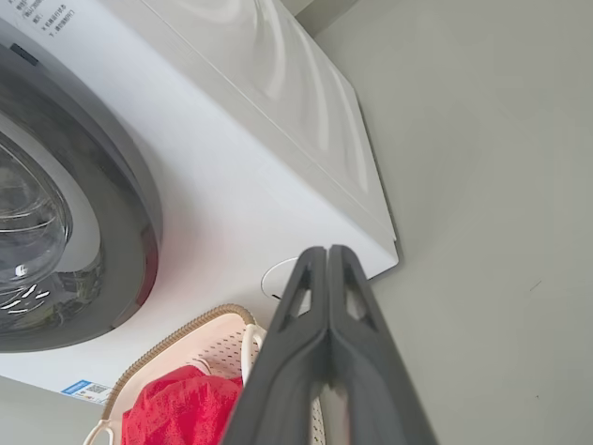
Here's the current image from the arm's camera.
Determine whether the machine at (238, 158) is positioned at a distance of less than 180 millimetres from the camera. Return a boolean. False
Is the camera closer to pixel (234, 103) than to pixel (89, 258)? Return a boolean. True
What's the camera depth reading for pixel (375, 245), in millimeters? 515
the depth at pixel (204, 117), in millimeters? 379
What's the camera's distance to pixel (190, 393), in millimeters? 527
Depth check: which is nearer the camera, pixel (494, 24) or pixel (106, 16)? pixel (106, 16)
